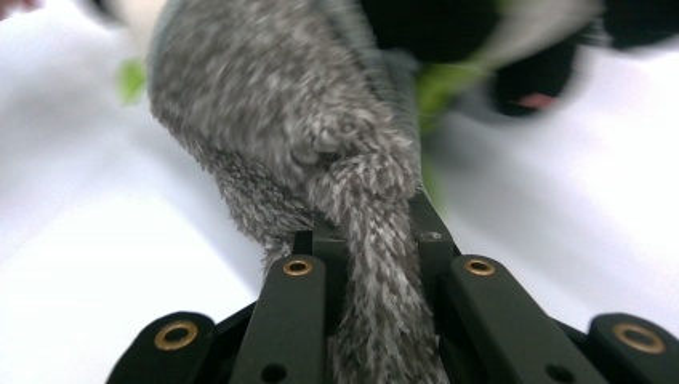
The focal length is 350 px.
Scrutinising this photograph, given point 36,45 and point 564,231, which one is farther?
point 36,45

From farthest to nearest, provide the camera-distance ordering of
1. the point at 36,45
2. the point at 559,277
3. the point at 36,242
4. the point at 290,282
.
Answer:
1. the point at 36,45
2. the point at 36,242
3. the point at 559,277
4. the point at 290,282

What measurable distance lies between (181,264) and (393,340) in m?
0.162

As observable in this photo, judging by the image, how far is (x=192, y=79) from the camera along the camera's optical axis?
9.6 centimetres

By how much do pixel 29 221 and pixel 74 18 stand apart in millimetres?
202

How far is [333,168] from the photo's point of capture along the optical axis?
0.280 ft

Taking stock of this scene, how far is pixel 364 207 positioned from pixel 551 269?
133mm

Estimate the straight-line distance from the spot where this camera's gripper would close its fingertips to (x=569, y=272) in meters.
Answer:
0.117

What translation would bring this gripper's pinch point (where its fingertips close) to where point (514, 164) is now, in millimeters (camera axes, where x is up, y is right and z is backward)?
(22, 88, -79)

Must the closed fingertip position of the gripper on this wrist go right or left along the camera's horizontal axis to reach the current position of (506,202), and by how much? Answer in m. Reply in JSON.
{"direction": "right", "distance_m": 0.080}

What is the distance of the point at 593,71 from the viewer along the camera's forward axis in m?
0.208

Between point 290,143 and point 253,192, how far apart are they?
22 millimetres

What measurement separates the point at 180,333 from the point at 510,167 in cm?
18.4

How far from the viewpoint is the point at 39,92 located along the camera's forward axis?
0.912ft

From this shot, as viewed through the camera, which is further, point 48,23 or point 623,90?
point 48,23

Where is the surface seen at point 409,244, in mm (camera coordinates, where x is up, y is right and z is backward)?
(-12, 16, -78)

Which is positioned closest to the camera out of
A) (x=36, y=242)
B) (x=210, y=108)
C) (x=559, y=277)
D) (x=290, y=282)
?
(x=290, y=282)

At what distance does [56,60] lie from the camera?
29.3 cm

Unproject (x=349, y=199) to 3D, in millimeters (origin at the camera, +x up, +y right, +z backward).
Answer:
(-2, 3, -81)

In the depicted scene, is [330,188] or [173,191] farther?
[173,191]

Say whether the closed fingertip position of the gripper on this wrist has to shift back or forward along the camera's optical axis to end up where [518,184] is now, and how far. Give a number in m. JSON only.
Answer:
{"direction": "forward", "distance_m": 0.073}

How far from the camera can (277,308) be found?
0.060 m

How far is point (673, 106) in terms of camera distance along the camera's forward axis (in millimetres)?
191

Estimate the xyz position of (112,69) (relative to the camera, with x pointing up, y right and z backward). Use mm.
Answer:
(98, -181, -276)

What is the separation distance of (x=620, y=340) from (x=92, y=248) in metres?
0.249

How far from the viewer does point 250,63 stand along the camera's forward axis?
91 millimetres

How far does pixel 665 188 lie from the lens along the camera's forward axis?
174 mm
